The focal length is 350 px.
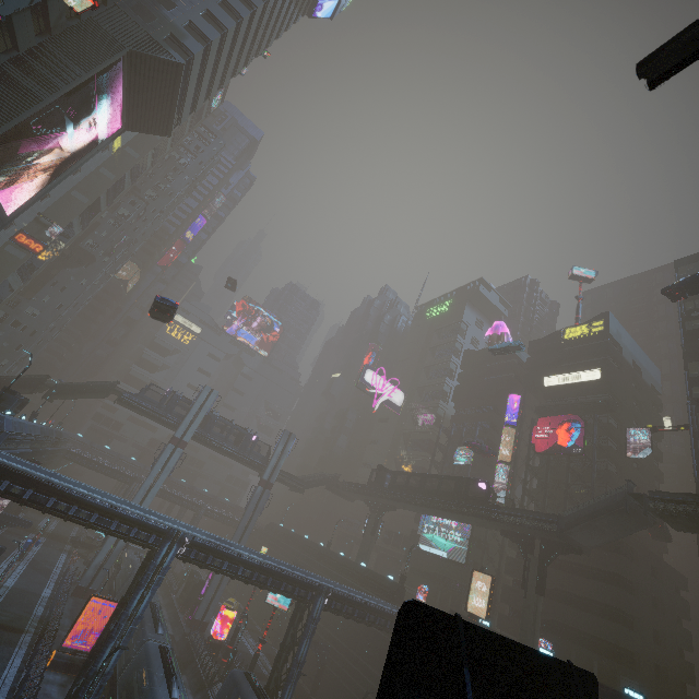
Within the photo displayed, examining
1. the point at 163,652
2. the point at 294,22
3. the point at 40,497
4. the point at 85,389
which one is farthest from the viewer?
the point at 294,22

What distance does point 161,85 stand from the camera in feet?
107

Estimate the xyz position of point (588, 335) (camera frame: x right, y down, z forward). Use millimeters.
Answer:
(35101, -2008, 51406)

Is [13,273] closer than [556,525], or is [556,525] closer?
[556,525]

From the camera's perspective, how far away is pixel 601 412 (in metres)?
44.6

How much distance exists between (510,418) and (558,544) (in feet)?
96.8

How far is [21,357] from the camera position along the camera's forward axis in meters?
58.8

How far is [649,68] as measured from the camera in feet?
28.1

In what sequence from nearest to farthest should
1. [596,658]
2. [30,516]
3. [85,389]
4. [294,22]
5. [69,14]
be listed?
[69,14]
[596,658]
[85,389]
[294,22]
[30,516]

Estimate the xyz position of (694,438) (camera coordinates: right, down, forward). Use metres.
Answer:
(34.20, 8.83, 34.69)

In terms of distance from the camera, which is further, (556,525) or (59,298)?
(59,298)

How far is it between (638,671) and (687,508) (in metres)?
19.6

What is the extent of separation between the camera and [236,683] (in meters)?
26.6

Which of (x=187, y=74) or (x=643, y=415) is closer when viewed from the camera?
(x=187, y=74)

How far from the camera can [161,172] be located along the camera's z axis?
75812mm

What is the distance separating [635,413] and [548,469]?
1600cm

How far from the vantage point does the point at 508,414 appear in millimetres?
55781

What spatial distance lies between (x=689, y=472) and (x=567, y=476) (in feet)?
165

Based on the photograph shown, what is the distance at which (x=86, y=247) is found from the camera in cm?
6334

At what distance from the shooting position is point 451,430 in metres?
60.2

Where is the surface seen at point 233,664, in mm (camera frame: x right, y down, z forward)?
(-12699, 34400, 38156)

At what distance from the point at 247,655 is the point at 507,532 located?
3543 cm

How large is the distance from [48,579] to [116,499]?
27645mm
